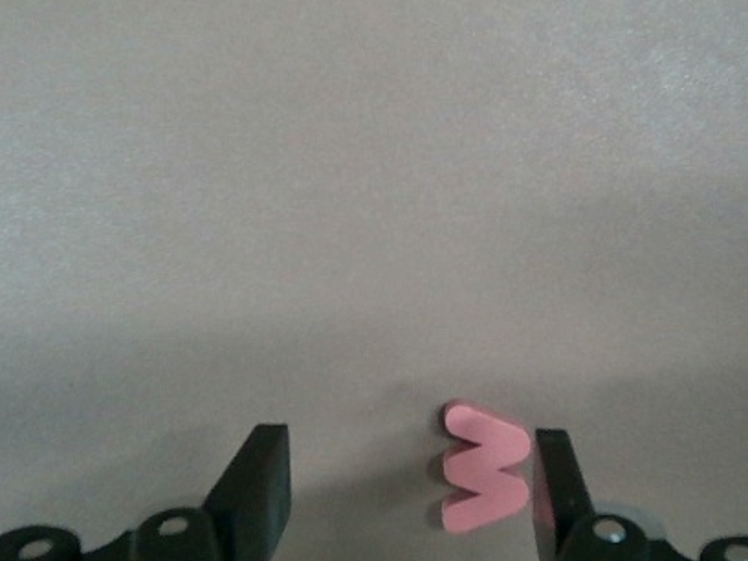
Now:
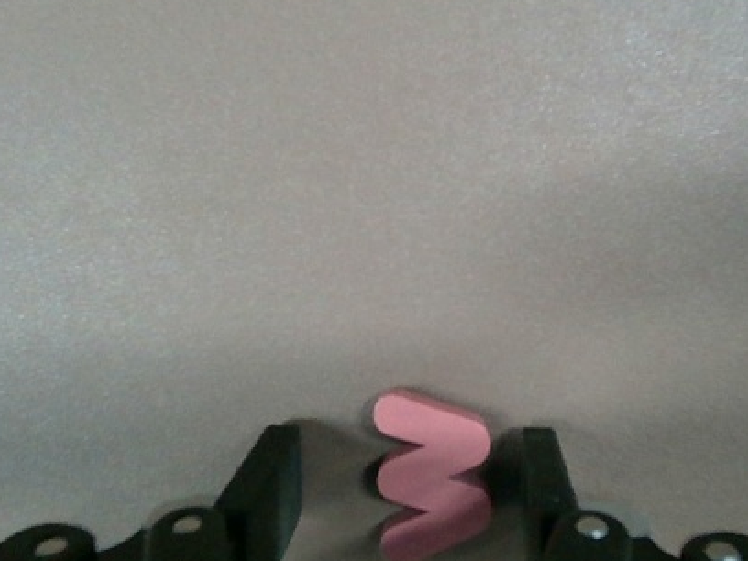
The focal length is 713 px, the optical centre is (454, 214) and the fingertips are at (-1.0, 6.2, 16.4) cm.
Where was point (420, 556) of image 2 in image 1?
[472, 527]
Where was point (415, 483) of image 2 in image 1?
[470, 471]
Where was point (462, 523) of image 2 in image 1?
[508, 504]
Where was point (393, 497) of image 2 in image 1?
[454, 482]
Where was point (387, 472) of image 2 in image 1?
[450, 463]
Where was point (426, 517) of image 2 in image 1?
[478, 499]
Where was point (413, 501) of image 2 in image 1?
[468, 485]
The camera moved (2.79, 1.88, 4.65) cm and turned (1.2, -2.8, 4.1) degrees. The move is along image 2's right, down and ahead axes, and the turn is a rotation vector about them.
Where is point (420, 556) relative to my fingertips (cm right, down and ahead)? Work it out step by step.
Match in image 1: (472, 527)
Lens distortion: small
Corrected for the turn = (472, 527) rotated by (-1.2, 2.8, -4.1) degrees = (530, 543)
Parallax in x = 530 - 420 = 110 px
Pixels from centre = 530 - 454 = 76 px
Depth = (focal length × move right - pixels from centre × move ahead) / parallax = (713 × 2.79 - 76 × 4.65) / 110 = (1989.27 - 353.4) / 110 = 1635.87 / 110 = 14.9 cm
Right of the camera = (x - centre x) × depth / focal length = (420 - 454) × 14.9 / 713 = -0.7 cm
Down from the camera = (y - centre y) × depth / focal length = (556 - 214) × 14.9 / 713 = 7.1 cm
Offset = (right, down, depth) - fingertips = (-0.7, 7.1, 14.9) - (-1.0, 6.2, 16.4) = (0.3, 0.9, -1.5) cm
Between the fingers? yes
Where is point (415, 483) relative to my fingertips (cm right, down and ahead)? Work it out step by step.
Match in image 1: (470, 471)
Lens distortion: small
Corrected for the turn = (470, 471) rotated by (-1.2, 2.8, -4.1) degrees = (524, 486)
Parallax in x = 524 - 415 = 109 px
Pixels from centre = 524 - 454 = 70 px
Depth = (focal length × move right - pixels from centre × move ahead) / parallax = (713 × 2.79 - 70 × 4.65) / 109 = (1989.27 - 325.5) / 109 = 1663.77 / 109 = 15.3 cm
Right of the camera = (x - centre x) × depth / focal length = (415 - 454) × 15.3 / 713 = -0.8 cm
Down from the camera = (y - centre y) × depth / focal length = (483 - 214) × 15.3 / 713 = 5.8 cm
Offset = (right, down, depth) - fingertips = (-0.8, 5.8, 15.3) - (-1.0, 6.2, 16.4) = (0.2, -0.4, -1.1) cm
Between the fingers? yes
